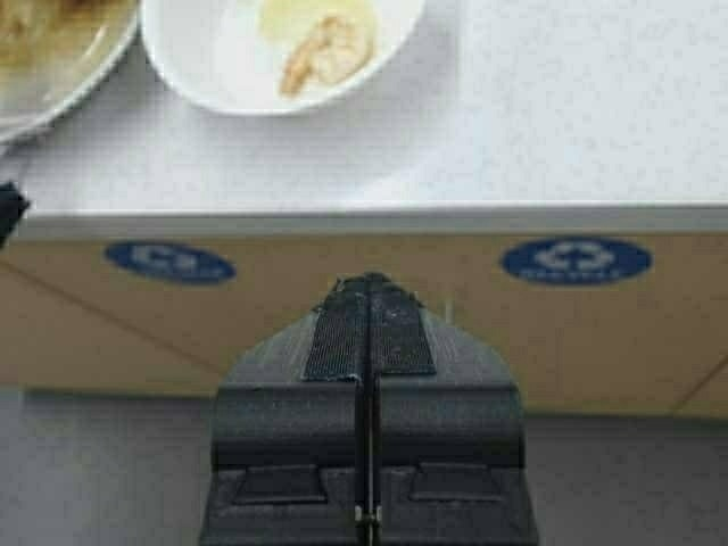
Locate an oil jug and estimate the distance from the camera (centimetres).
I can't find the oil jug in this picture.
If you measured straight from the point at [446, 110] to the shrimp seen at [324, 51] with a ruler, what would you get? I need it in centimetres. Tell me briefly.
Around 7.8 cm, point to point.
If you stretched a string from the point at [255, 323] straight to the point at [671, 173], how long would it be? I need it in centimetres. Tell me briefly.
About 45.3 cm.
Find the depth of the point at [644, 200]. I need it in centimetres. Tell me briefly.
Looks like 35.0 cm.
